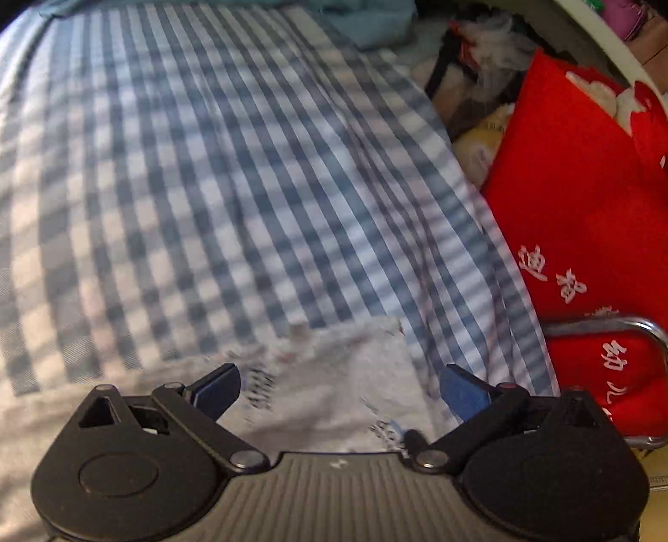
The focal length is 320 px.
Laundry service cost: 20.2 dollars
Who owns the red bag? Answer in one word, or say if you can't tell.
Unknown
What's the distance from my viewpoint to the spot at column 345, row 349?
26.2 centimetres.
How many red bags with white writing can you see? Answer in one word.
One
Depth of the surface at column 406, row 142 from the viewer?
39.8 centimetres.
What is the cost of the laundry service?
The laundry service costs 20.2 dollars.
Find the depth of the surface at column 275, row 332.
24.0 centimetres.
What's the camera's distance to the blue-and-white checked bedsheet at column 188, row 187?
24.6 centimetres.
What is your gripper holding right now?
My gripper isn't holding anything; its jaws are open and empty.
